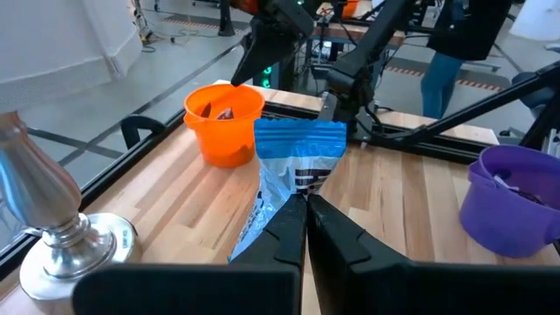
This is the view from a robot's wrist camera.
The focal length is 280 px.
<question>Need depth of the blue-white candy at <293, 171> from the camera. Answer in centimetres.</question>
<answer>11</answer>
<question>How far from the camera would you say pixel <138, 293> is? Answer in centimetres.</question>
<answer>4</answer>
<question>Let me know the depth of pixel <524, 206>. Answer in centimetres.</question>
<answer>36</answer>
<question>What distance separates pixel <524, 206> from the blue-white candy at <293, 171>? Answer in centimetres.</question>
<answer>40</answer>
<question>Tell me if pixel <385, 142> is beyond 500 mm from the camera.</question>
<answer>Yes</answer>
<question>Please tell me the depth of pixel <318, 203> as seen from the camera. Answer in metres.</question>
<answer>0.09</answer>
